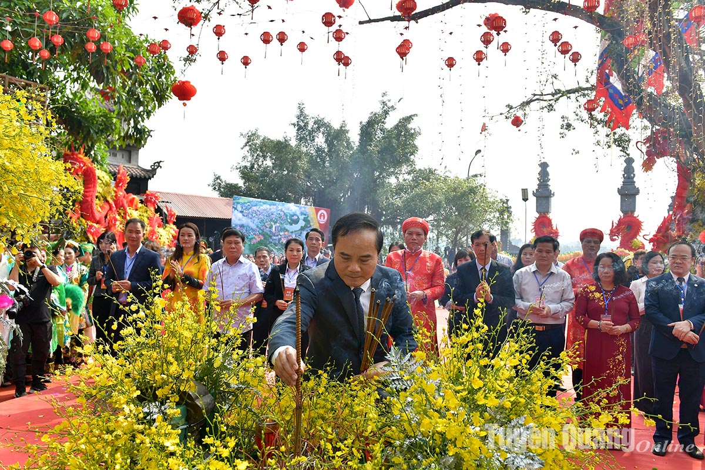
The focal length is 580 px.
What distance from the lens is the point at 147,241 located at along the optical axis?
6.42 meters

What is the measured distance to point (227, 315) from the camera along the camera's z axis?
193 centimetres

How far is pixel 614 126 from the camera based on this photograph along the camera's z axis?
5.32 meters

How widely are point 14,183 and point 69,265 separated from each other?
4.75m

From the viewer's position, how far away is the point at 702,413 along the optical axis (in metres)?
5.24

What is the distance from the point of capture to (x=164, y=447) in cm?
131

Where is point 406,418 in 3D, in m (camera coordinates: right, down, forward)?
(0.12, 0.40, 1.27)

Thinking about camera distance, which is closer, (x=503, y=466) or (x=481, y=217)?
(x=503, y=466)

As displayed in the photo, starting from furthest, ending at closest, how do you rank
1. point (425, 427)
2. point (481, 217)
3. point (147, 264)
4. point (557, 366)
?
point (481, 217) → point (147, 264) → point (557, 366) → point (425, 427)

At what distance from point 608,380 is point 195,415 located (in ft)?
12.0

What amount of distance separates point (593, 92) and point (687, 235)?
6.04 ft

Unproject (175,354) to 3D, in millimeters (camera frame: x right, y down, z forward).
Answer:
(-466, 314, 1529)

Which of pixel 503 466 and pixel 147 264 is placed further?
pixel 147 264

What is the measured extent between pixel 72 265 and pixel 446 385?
604 centimetres

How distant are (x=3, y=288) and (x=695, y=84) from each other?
4177 millimetres

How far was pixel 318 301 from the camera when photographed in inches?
82.6

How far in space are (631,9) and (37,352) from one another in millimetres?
5527

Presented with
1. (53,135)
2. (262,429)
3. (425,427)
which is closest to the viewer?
(425,427)

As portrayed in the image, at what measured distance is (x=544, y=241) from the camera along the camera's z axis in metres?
4.82

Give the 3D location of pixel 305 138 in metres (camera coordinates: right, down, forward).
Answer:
(-2.65, -5.45, 33.00)

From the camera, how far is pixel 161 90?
11703 mm

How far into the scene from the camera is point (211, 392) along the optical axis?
5.20 feet
